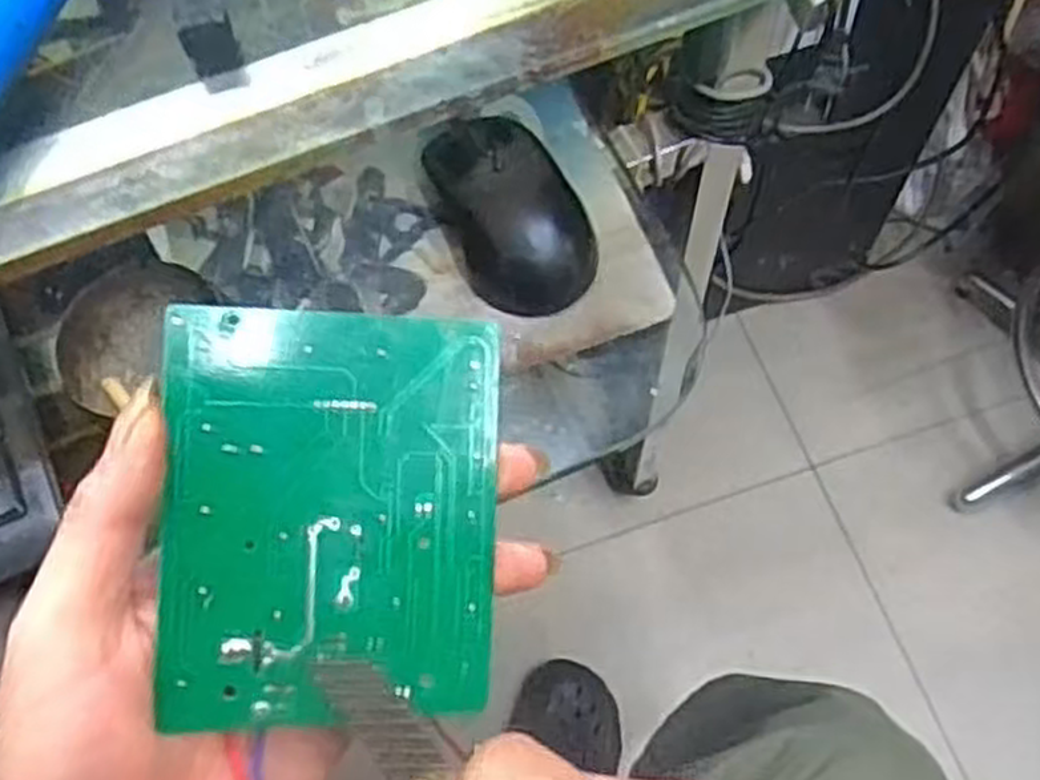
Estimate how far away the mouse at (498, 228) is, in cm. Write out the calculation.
Opposite edges: (464, 119), (554, 314)
True size: about 10.4 cm
Size in the image = sqrt((554 - 464)^2 + (314 - 119)^2) = 215 px
Focal length: about 1020 px
Depth = focal length * true size / size in the image = 1020 * 10.4 / 215 = 49.3 cm
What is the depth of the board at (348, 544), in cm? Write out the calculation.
Opposite edges: (327, 311), (327, 726)
True size: about 11.6 cm
Size in the image = 726 - 311 = 415 px
Depth = focal length * true size / size in the image = 1020 * 11.6 / 415 = 28.5 cm
